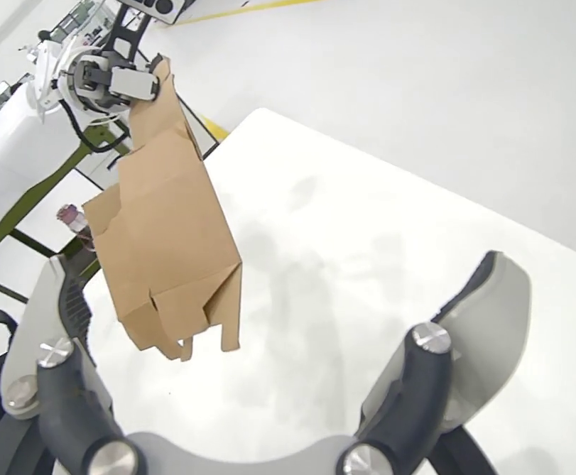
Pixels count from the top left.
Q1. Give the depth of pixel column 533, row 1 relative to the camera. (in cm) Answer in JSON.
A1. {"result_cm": 137.5}

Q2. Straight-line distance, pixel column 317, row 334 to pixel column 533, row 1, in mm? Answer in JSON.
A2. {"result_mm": 1774}

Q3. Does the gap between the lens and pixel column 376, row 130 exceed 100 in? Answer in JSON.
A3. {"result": false}

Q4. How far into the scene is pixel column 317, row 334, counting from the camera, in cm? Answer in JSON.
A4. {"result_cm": 37.4}

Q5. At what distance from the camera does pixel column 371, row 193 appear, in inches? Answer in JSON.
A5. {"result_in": 17.3}

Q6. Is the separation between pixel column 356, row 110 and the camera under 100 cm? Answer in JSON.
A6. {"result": false}

